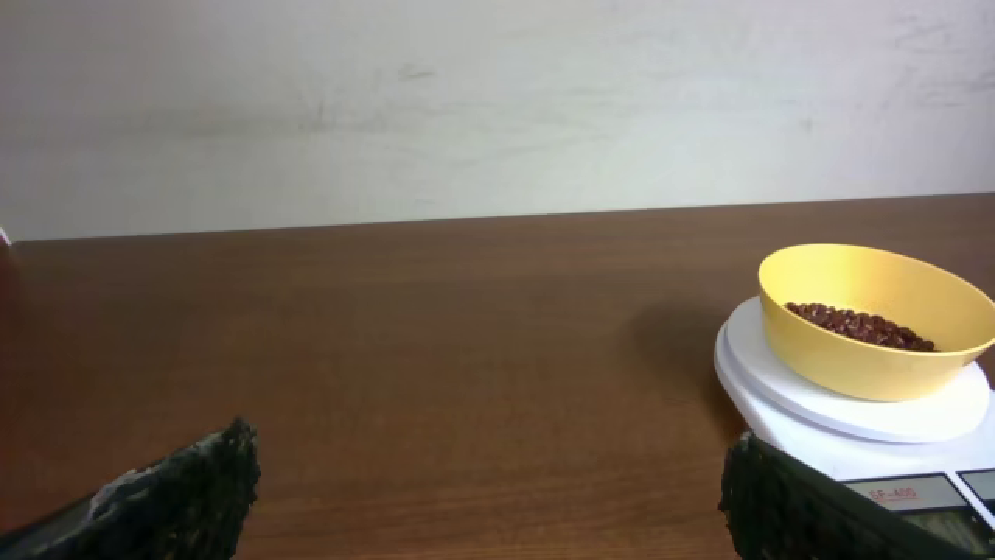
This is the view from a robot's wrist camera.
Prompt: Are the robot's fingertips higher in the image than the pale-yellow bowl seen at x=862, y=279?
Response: No

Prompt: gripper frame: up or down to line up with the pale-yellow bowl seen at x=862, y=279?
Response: Down

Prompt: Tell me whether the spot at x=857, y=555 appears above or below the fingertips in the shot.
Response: Below

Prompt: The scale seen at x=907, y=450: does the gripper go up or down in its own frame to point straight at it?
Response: Down

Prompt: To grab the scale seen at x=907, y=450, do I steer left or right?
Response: Right

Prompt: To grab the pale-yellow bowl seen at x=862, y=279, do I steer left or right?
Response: Right

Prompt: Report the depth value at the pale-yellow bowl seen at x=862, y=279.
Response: About 34.5 centimetres

